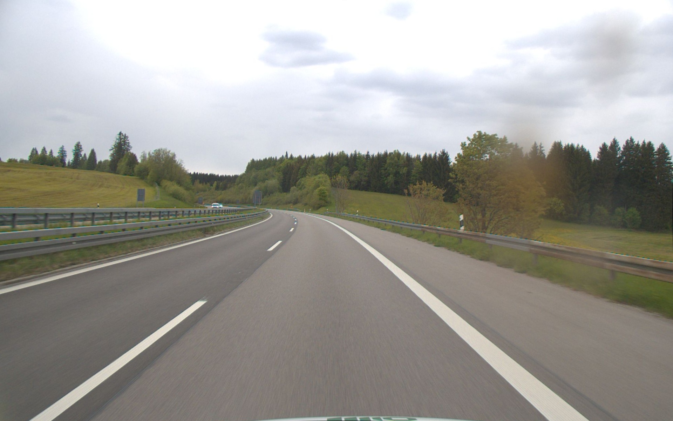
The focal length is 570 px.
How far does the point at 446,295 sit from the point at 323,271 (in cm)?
423

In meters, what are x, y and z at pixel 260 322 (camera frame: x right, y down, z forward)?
(-1.08, 1.46, 7.50)

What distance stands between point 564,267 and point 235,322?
8294 millimetres

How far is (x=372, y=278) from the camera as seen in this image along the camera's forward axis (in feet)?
40.4

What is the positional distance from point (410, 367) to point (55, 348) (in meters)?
3.81

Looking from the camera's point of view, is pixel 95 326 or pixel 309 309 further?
pixel 309 309

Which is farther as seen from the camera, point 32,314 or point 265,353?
point 32,314

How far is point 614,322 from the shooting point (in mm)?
7760

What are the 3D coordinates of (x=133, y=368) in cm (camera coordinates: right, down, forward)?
(-196, 145, 533)

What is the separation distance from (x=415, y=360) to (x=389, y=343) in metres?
0.65

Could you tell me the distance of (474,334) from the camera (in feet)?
22.5

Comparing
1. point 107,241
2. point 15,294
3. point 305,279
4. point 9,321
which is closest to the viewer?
point 9,321

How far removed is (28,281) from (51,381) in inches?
301

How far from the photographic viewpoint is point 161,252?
19022mm

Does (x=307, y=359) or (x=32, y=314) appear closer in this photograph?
(x=307, y=359)

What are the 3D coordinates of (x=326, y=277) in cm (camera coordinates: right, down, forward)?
(-33, 147, 1247)

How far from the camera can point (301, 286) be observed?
10984 millimetres

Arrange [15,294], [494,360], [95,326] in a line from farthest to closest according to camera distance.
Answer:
[15,294]
[95,326]
[494,360]

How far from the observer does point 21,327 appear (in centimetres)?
725

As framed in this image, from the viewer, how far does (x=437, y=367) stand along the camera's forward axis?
18.0 ft

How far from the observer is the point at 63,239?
566 inches

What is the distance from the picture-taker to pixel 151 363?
18.1 ft

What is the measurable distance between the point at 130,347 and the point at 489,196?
124 ft
